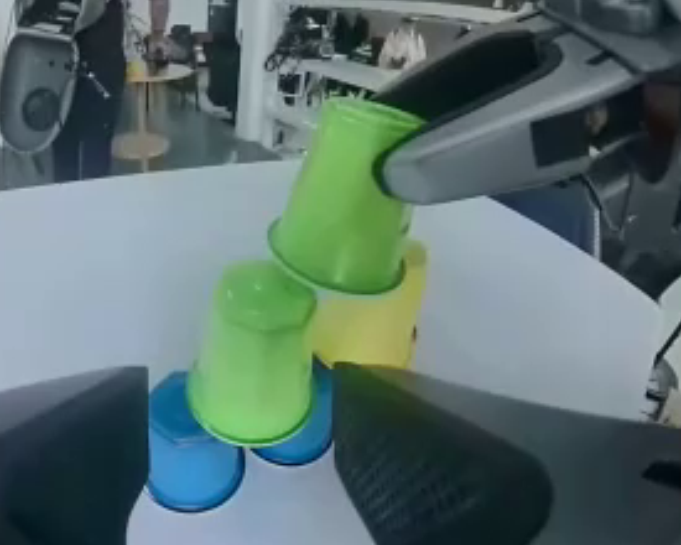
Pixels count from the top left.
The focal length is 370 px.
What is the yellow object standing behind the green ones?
It appears to be an upside-down yellow cup.
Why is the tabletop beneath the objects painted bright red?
The tabletop is not red; it is white or pale grey.
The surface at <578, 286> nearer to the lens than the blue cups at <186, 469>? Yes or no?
no
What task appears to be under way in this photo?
A robot appears to be stacking cups on a table.
